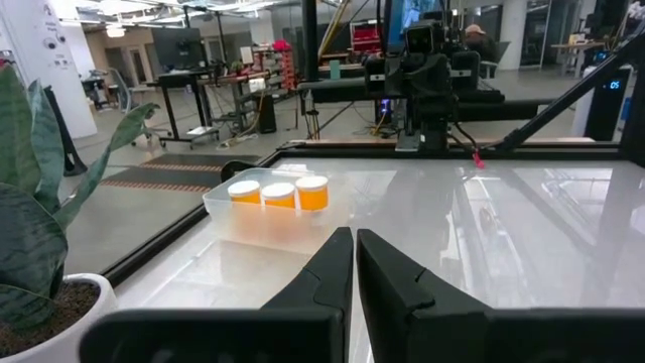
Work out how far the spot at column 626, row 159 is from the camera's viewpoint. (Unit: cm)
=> 48.4 cm
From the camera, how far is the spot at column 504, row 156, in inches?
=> 21.4 in
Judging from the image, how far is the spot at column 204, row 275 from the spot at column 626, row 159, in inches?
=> 24.3 in
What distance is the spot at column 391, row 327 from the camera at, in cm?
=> 6.8 cm
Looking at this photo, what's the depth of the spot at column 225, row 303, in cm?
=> 33.1 cm
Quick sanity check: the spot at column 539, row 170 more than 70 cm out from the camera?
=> Nope
